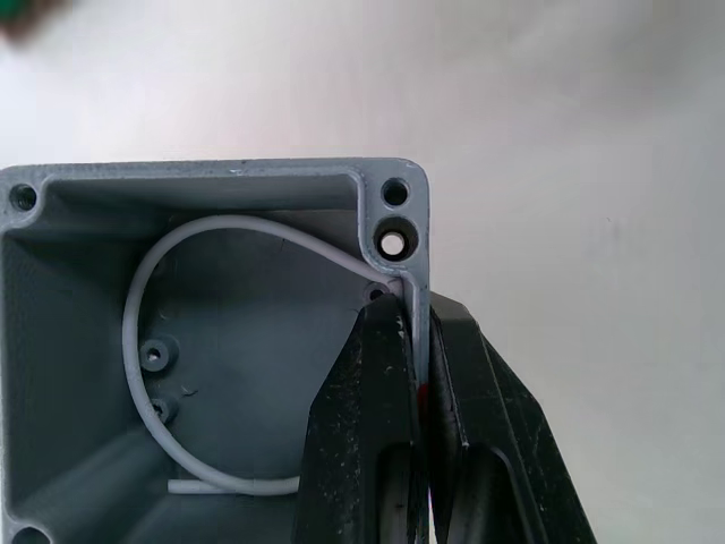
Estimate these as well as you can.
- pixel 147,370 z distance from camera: 11 cm
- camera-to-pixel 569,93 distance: 14 cm
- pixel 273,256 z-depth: 11 cm
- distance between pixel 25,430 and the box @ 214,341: 4 cm
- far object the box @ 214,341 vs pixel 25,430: The box @ 214,341
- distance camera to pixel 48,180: 7 cm
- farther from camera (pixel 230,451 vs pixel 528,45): Pixel 528,45
